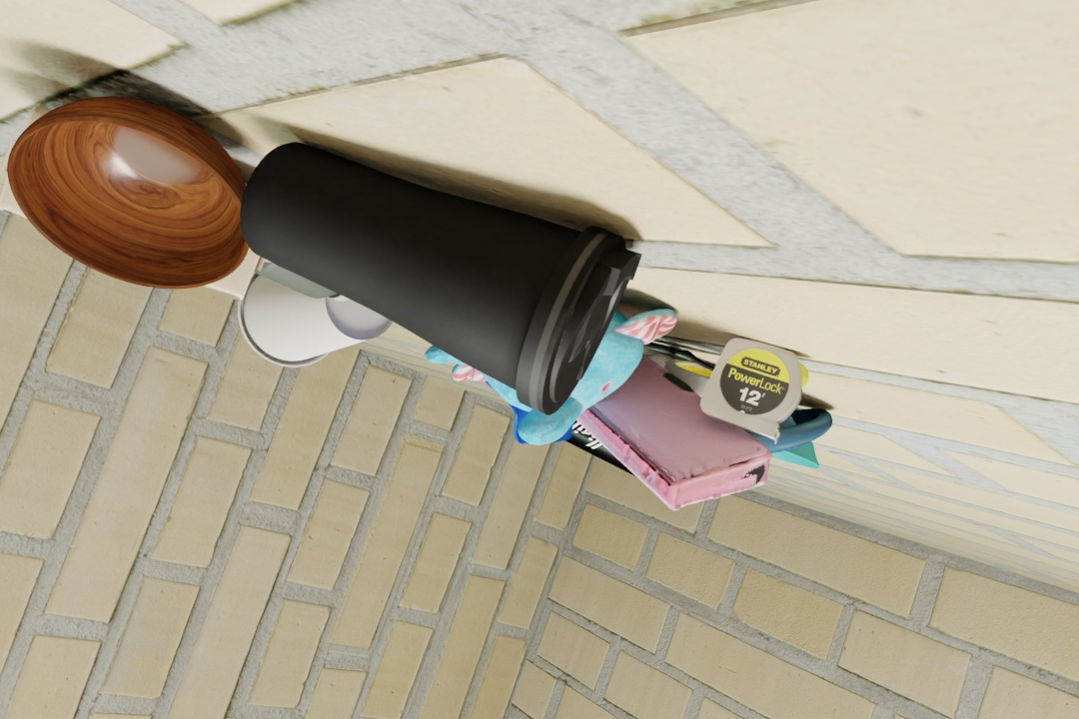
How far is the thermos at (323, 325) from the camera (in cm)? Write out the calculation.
Edges: (246, 289), (386, 330)
Physical size parallel to the image plane ≈ 16.4 cm
Size in pixels = √((386 − 246)² + (330 − 289)²) = 146 px
Focal length ≈ 920 px
Depth = focal length × physical size ÷ size in pixels = 920 × 16.4 ÷ 146 = 103.3 cm
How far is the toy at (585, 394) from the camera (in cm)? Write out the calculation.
Edges: (425, 360), (676, 312)
Physical size parallel to the image plane ≈ 18.0 cm
Size in pixels = √((676 − 425)² + (360 − 312)²) = 256 px
Depth = focal length × physical size ÷ size in pixels = 920 × 18.0 ÷ 256 = 64.7 cm
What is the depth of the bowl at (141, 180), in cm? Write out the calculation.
Edges: (8, 185), (245, 185)
Physical size parallel to the image plane ≈ 15.5 cm
Size in pixels = 245 − 8 = 237 px
Depth = focal length × physical size ÷ size in pixels = 920 × 15.5 ÷ 237 = 60.2 cm
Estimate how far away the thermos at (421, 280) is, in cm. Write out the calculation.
Edges: (259, 164), (603, 336)
Physical size parallel to the image plane ≈ 22.0 cm
Size in pixels = √((603 − 259)² + (336 − 164)²) = 385 px
Depth = focal length × physical size ÷ size in pixels = 920 × 22.0 ÷ 385 = 52.6 cm
